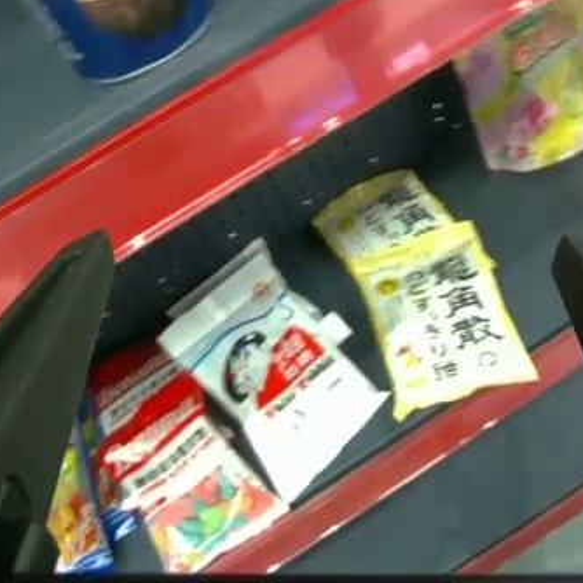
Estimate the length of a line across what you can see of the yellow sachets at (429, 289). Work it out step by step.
Real size ≈ 13.6 cm
Opposite edges: (371, 314), (493, 262)
Size in the image = √((493 − 371)² + (314 − 262)²) = 133 px
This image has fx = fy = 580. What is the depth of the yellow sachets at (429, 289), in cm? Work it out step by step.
Distance from the camera = focal length × real size / size in the image = 580 × 13.6 / 133 = 59.3 cm
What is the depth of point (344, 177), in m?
0.69
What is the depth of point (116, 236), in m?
0.22
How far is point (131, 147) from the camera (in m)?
0.21
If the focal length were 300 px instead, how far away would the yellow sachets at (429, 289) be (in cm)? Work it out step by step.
Distance from the camera = focal length × real size / size in the image = 300 × 13.6 / 133 = 30.7 cm
